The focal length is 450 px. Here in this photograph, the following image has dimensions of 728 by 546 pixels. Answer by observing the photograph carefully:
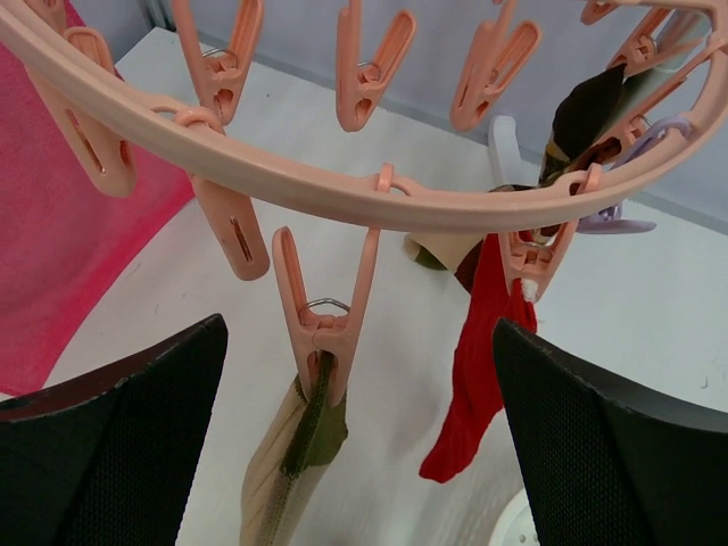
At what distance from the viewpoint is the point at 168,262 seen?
1.552 feet

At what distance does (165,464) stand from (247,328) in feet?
1.15

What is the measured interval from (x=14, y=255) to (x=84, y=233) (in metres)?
0.07

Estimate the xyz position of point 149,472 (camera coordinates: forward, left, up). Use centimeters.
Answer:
(9.6, 4.7, -4.4)

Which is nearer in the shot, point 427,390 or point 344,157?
point 427,390

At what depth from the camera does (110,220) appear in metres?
0.44

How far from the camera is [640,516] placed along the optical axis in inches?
2.77

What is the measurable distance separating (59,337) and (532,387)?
0.46 meters

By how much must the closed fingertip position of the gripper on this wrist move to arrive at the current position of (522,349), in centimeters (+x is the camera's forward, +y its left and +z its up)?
(-2.9, -4.5, -0.3)

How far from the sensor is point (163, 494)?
4.06 inches

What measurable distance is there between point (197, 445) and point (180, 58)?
2.063 feet

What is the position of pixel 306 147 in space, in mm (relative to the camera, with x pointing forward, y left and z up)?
(553, 73, 156)

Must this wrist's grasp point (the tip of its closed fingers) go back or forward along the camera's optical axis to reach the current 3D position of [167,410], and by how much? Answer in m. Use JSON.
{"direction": "back", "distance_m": 0.044}

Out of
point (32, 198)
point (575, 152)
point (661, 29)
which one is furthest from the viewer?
point (32, 198)

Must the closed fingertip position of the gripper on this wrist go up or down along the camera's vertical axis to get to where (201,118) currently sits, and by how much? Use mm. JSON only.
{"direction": "up", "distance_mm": 57}

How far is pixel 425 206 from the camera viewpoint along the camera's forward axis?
0.387 ft

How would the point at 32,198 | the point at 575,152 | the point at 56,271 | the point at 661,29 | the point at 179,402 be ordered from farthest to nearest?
the point at 56,271 > the point at 32,198 > the point at 575,152 > the point at 661,29 > the point at 179,402

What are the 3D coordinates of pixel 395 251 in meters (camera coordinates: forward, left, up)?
(0.494, -0.033, 0.023)

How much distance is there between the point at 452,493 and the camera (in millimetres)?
390

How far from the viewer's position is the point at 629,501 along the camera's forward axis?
7.2cm

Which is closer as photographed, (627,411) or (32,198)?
(627,411)

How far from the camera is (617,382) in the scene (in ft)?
0.30

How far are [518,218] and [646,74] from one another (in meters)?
0.22

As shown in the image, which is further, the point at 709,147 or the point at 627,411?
the point at 709,147

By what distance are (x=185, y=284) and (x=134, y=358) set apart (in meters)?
0.39

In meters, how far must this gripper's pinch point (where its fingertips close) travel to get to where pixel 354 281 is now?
0.33

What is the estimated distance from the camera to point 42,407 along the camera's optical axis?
7.2 centimetres
